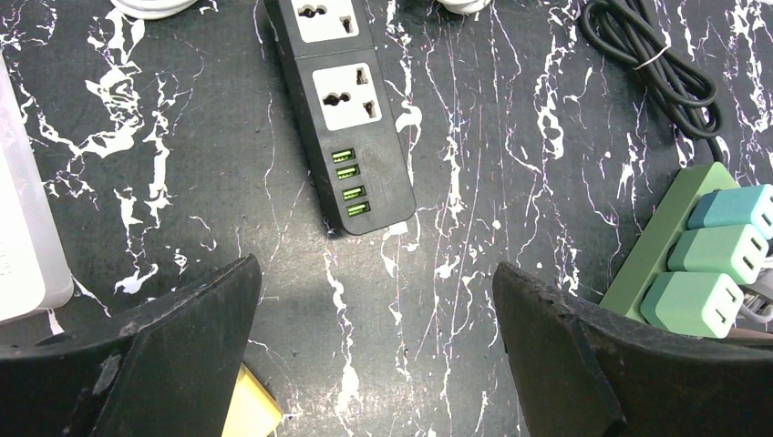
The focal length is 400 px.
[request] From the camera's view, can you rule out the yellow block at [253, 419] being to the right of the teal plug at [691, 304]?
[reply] yes
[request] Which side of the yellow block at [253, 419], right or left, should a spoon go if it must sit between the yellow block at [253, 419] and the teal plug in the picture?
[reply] right
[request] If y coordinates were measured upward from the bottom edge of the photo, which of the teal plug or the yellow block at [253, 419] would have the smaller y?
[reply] the yellow block
